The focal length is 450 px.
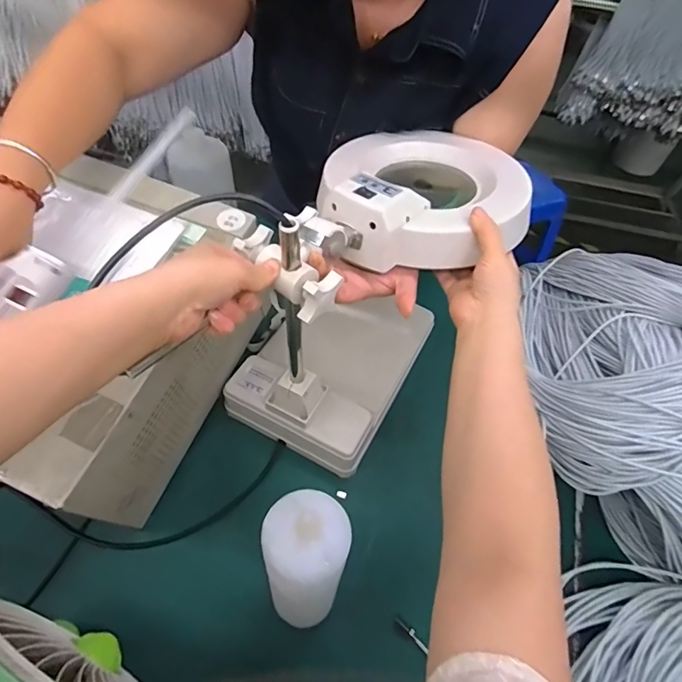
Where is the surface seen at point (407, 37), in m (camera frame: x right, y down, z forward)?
(0.072, -0.331, 0.495)

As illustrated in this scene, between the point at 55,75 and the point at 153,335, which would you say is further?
the point at 55,75

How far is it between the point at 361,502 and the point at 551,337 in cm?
34.2

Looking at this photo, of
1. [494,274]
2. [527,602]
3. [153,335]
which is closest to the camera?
[527,602]

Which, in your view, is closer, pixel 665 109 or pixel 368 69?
pixel 368 69

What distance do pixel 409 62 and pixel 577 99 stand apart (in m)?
1.739

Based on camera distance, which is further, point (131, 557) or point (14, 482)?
point (131, 557)

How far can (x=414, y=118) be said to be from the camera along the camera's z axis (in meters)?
0.547

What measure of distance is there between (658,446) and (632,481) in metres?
0.041

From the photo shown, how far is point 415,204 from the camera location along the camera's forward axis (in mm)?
442

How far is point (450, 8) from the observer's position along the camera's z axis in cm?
47.6

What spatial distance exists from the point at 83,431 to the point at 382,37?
20.25 inches

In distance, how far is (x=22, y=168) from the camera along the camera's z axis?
0.436 metres

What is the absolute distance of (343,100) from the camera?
558mm

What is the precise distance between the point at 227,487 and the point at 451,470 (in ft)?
1.021

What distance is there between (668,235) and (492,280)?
2.492 m

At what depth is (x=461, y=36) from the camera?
1.602 ft

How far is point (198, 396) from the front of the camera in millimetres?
533

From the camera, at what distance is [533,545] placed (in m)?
0.285

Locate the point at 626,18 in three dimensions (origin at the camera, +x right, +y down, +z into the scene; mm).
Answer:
(1037, -1170, 1649)

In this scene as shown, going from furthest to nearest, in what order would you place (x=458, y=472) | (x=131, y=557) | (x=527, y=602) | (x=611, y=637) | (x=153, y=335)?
(x=131, y=557)
(x=611, y=637)
(x=458, y=472)
(x=153, y=335)
(x=527, y=602)

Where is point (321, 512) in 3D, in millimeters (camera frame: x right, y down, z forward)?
(-14, 123, 325)

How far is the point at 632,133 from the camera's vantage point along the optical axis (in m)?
2.013
